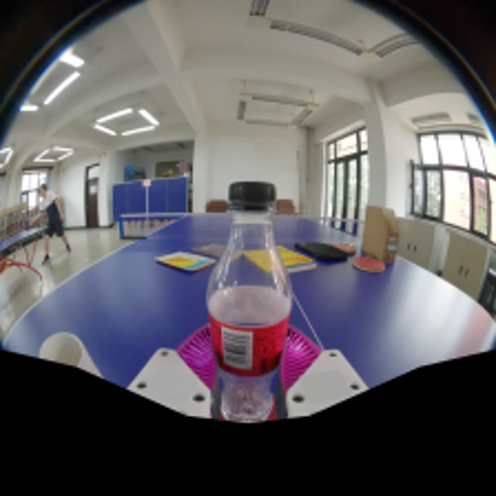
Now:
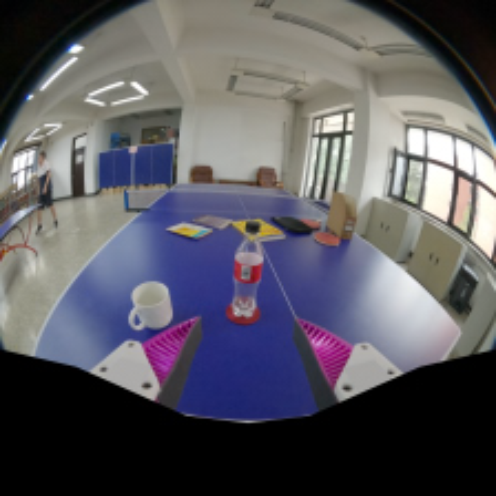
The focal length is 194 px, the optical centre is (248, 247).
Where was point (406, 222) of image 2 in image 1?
[433, 238]
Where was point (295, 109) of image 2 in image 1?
[308, 136]
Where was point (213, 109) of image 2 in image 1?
[226, 141]
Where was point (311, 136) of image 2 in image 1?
[326, 162]
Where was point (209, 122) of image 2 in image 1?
[222, 155]
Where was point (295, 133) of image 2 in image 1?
[310, 162]
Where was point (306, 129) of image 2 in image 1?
[321, 156]
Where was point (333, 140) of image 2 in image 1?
[349, 164]
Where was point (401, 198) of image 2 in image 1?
[423, 214]
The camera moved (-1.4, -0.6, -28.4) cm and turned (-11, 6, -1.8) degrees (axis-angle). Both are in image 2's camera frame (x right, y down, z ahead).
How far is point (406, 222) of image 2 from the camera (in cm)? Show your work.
In image 1: (433, 238)
Lens distortion: too large to triangulate
Estimated depth ≈ 225.6 cm
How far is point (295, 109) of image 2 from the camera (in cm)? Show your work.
In image 1: (308, 136)
Lens distortion: too large to triangulate
Estimated depth ≈ 551.6 cm
